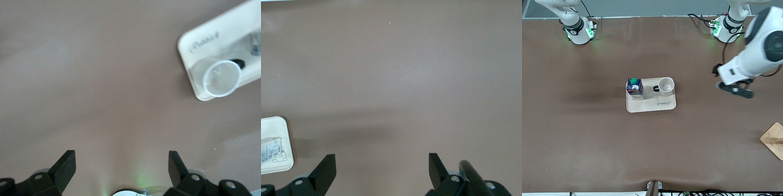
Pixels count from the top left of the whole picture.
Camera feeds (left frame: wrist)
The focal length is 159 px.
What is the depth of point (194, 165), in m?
0.622
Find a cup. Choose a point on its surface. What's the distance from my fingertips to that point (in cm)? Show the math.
Where the fingertips would meet: at (121, 159), depth ≈ 16.4 cm
Cup: at (220, 77), depth ≈ 47.0 cm
Ahead = object depth - fingertip depth = 47.0 - 16.4 = 30.6 cm
Right of the fingertips ≈ 27.7 cm
Down from the fingertips ≈ -12.8 cm
Total distance = √(ahead² + right² + down²) = √(30.6² + 27.7² + (-12.8)²) = 43.2 cm
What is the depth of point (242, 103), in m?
0.521
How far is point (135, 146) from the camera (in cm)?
57.8
